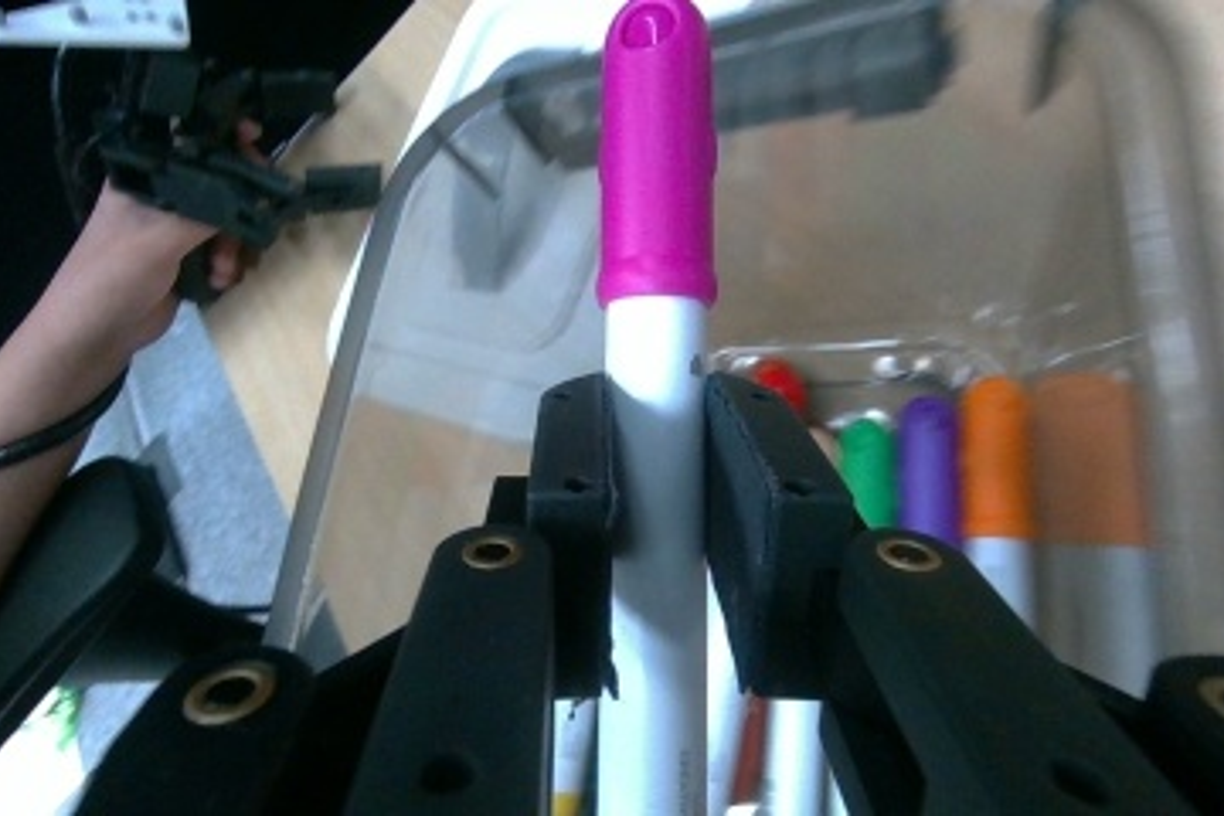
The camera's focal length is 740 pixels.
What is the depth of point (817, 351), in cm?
25.6
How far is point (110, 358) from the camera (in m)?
0.42
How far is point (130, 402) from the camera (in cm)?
159.8
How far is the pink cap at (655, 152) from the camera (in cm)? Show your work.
Actual size ≈ 1.7 cm
Opposite edges: (600, 152), (715, 152)
Apparent size = 715 - 600 = 115 px
Distance = focal length * actual size / apparent size = 740 * 1.7 / 115 = 10.9 cm
